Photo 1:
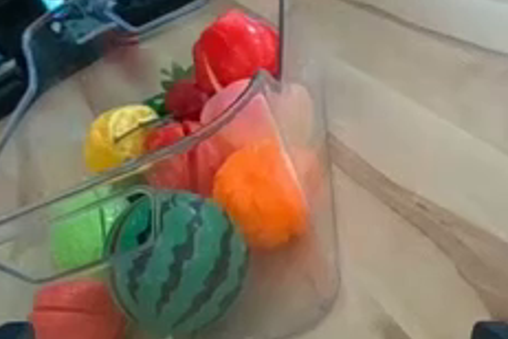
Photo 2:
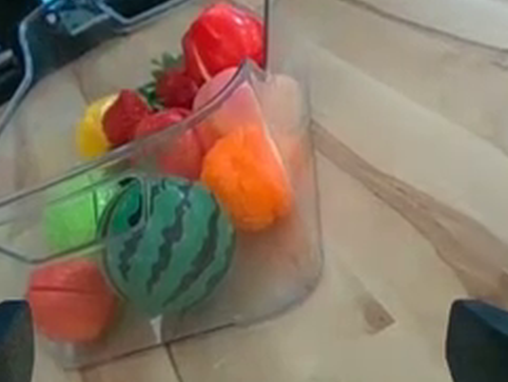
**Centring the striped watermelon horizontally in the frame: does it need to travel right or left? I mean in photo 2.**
right

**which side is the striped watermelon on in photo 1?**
left

